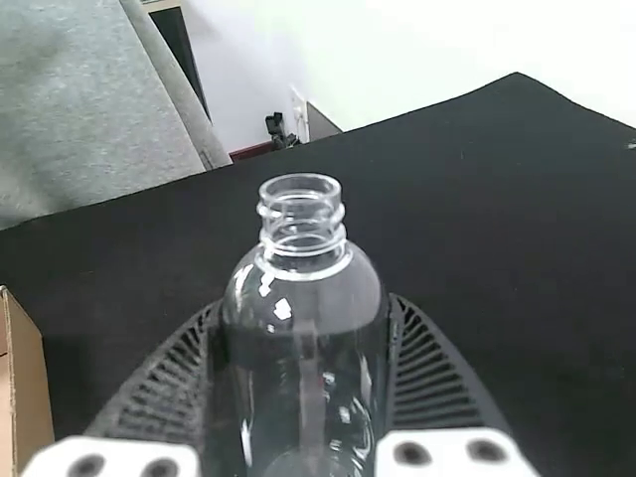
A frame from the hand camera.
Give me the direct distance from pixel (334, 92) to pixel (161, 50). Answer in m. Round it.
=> About 0.59 metres.
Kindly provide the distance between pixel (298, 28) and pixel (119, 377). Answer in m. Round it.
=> About 0.98 metres.
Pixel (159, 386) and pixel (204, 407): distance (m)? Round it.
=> About 0.01 metres.
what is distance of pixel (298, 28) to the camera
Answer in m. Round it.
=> About 1.07 metres.
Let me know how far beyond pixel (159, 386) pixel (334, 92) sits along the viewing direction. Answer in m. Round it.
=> About 0.91 metres.
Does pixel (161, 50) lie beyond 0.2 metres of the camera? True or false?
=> True.
